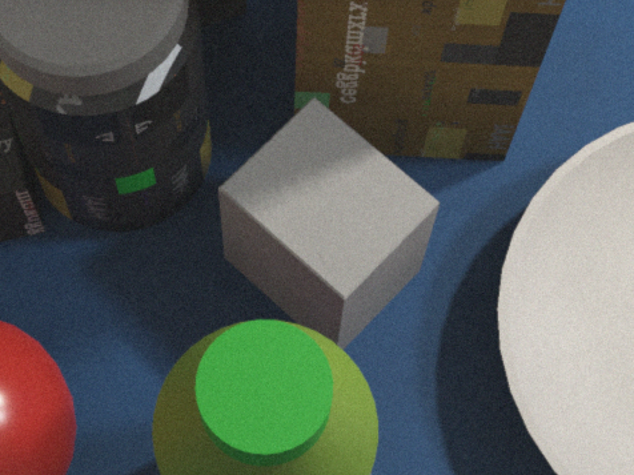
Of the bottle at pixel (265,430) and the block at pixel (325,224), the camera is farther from the block.
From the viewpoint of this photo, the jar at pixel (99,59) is thirty-five centimetres away.
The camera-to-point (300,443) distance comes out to twenty-nine centimetres.
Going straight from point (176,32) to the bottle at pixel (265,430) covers twelve centimetres.
